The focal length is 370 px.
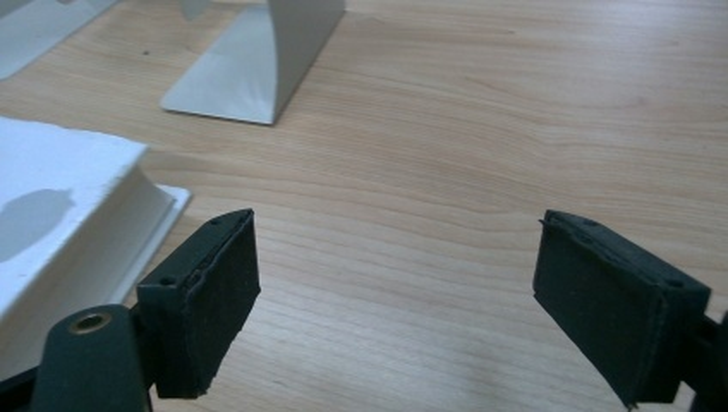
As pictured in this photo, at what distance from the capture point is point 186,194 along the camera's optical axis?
0.627ft

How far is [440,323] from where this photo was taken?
0.146 m

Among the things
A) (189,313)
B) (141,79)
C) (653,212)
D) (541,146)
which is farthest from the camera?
(141,79)

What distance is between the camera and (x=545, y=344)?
0.452 ft

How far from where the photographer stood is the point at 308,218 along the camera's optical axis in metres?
0.179

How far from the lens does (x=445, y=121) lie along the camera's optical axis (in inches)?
8.13

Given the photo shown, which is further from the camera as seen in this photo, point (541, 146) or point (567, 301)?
point (541, 146)

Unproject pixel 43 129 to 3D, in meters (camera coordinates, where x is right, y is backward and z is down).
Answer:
(-0.143, -0.166, -0.034)

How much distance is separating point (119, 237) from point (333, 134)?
0.114m

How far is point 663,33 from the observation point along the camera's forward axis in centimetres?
23.3

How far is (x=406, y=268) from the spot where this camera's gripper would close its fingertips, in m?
0.053

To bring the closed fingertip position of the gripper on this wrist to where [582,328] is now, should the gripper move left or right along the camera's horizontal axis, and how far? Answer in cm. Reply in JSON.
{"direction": "right", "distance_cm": 3.6}

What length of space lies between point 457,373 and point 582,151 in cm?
12.7

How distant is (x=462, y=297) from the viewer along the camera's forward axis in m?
0.151

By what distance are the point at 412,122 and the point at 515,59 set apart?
0.085 m

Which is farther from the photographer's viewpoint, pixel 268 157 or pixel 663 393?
pixel 268 157

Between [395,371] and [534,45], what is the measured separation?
0.217 meters

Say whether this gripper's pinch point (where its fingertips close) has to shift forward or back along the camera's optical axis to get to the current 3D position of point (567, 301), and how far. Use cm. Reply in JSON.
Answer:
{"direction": "back", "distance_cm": 3.2}

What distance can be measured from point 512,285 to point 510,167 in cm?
6.3

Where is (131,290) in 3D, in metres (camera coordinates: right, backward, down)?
(-0.101, -0.162, 0.037)

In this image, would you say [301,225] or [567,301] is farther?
[301,225]

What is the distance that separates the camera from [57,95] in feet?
0.837

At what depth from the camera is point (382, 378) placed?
0.137 m

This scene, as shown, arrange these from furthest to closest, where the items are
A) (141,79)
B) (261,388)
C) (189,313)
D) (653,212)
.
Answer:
(141,79), (653,212), (261,388), (189,313)

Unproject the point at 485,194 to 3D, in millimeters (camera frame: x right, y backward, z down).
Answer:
(58, -177, -5)

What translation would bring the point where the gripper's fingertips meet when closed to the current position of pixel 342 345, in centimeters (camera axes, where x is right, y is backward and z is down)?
(-1.7, -3.2, 4.8)

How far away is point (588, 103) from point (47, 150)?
0.265 m
